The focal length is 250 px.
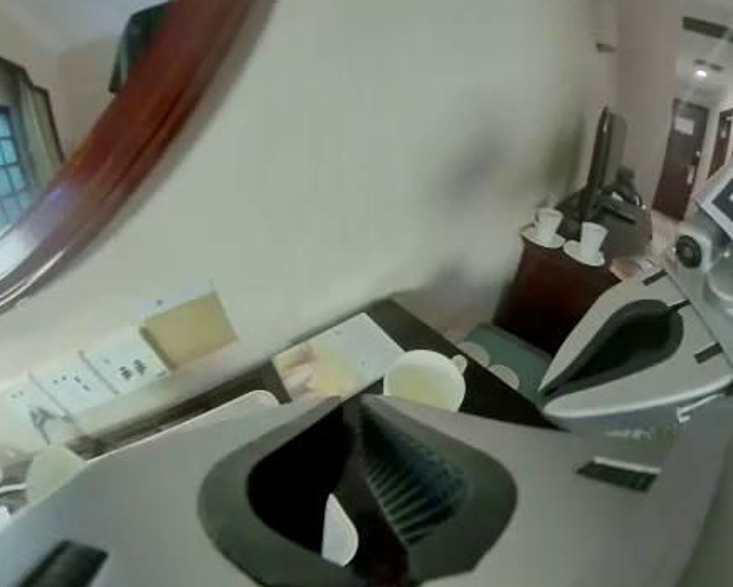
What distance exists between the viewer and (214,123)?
0.202 meters

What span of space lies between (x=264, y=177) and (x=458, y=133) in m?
0.379

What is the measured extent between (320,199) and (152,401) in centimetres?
39.7

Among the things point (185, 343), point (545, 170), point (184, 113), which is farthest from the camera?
point (545, 170)

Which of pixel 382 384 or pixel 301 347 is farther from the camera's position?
pixel 301 347

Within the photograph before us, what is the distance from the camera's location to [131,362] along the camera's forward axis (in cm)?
25.4

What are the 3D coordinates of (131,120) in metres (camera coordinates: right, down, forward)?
(-0.205, -0.148, 0.138)

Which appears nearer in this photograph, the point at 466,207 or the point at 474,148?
the point at 474,148

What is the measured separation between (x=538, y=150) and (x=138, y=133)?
3.295 ft

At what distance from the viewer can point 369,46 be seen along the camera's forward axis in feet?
0.805

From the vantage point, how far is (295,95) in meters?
0.234

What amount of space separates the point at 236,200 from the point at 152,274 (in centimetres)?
13.3

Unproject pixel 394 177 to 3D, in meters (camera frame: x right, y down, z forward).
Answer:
(0.046, -0.187, 0.382)

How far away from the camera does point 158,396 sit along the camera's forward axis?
304 millimetres

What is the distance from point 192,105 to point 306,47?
0.494ft

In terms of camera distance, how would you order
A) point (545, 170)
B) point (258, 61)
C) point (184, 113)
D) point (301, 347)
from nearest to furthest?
point (184, 113), point (258, 61), point (301, 347), point (545, 170)

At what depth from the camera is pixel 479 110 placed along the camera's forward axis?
42.6 cm

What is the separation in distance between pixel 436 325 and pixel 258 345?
1.690 feet

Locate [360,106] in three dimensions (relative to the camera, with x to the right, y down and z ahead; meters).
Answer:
(-0.005, -0.250, 0.288)

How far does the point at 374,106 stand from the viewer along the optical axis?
0.980 ft

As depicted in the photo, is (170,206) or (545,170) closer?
(170,206)

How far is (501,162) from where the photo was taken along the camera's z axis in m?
0.565

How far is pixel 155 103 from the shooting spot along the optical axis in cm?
14.3
